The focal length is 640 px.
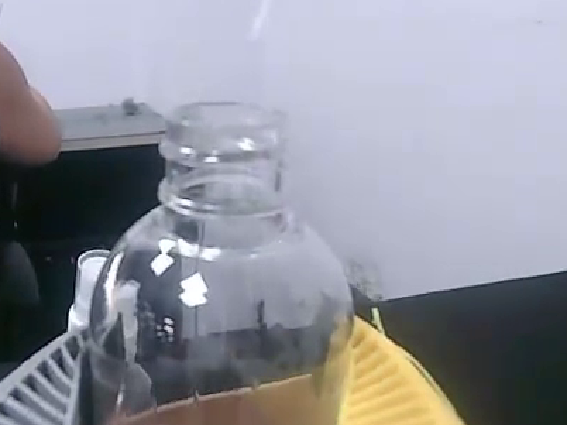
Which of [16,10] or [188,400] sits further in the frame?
[16,10]

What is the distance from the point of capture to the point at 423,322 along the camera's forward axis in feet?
1.778

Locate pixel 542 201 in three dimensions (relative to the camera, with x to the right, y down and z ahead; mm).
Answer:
(356, -16, 945)

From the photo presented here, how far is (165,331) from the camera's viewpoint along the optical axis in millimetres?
98

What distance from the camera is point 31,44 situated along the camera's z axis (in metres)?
1.794

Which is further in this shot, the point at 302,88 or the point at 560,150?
the point at 302,88

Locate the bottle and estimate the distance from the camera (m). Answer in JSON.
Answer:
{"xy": [213, 335], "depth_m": 0.098}

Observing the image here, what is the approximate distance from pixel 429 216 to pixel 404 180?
9.2 centimetres

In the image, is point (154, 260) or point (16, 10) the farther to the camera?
point (16, 10)

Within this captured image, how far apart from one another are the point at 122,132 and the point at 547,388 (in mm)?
1416

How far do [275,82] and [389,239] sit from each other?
56.8 centimetres

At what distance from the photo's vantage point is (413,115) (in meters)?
1.176

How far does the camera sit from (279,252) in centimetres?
10.2

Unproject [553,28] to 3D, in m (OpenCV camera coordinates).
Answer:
(0.350, -0.240, 0.893)

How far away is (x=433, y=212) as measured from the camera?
3.810 feet

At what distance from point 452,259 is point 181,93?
3.427 feet

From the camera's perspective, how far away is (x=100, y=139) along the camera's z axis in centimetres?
164.6

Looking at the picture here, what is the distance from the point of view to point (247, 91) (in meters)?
1.835
